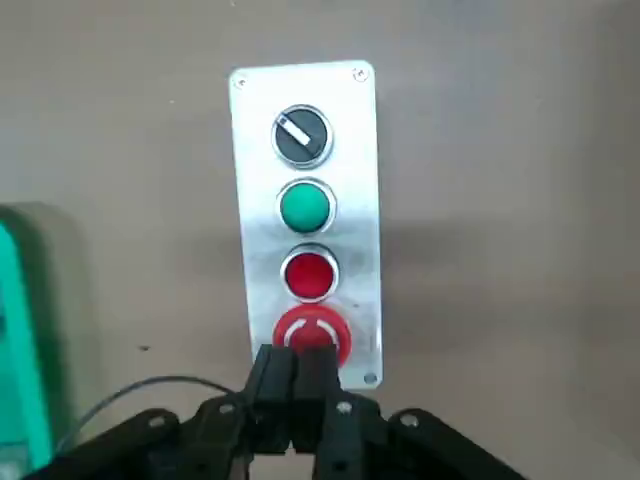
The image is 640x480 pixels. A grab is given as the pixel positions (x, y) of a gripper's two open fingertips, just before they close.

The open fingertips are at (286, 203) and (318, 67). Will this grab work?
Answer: No

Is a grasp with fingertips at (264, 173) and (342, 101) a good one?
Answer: Yes

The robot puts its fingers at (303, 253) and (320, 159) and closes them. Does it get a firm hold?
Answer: No

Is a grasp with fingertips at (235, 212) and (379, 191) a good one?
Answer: Yes

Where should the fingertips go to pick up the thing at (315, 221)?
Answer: [[251, 220], [364, 192]]

